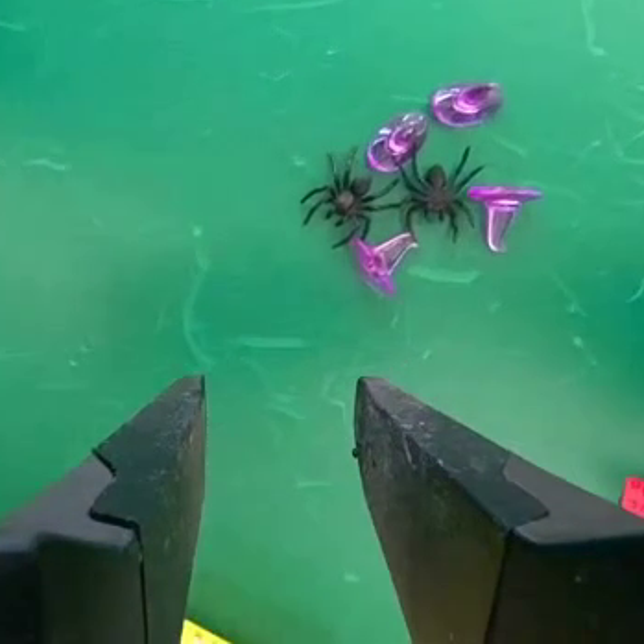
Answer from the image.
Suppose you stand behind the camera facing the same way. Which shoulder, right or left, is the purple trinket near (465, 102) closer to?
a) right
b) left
a)
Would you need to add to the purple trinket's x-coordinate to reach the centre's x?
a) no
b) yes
a)
